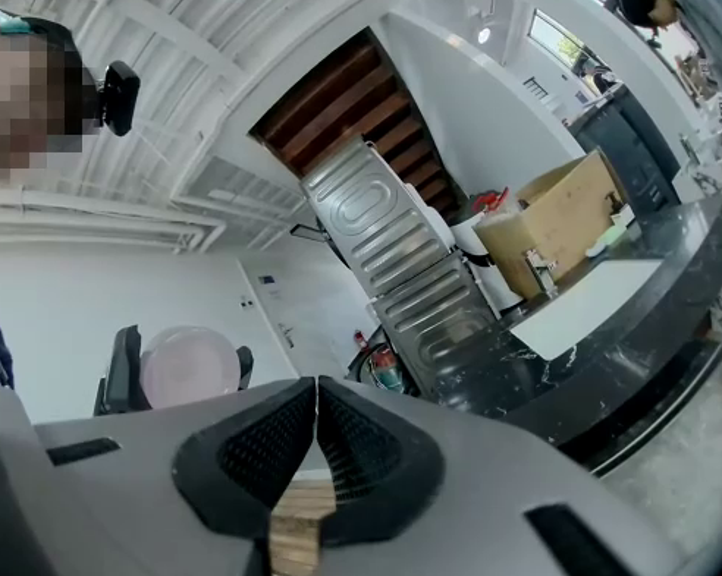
- Identify the one closer to the camera: the spot at column 311, row 229 or the spot at column 399, row 258.
1. the spot at column 399, row 258
2. the spot at column 311, row 229
- 1.
- Range to the spot at column 191, row 349?
1. 0.01m
2. 0.03m
3. 0.13m
4. 0.06m
- 3.
- Distance, the spot at column 253, row 333 to the spot at column 455, row 103?
1. 2.75m
2. 4.58m
- 1.
- I'm trying to tell which is farther from the camera, the spot at column 402, row 106 or the spot at column 348, row 229.
1. the spot at column 402, row 106
2. the spot at column 348, row 229
- 1.
- What depth would a depth sensor at the camera report for the spot at column 253, row 333?
1. 2.12m
2. 3.48m
3. 1.29m
- 1.
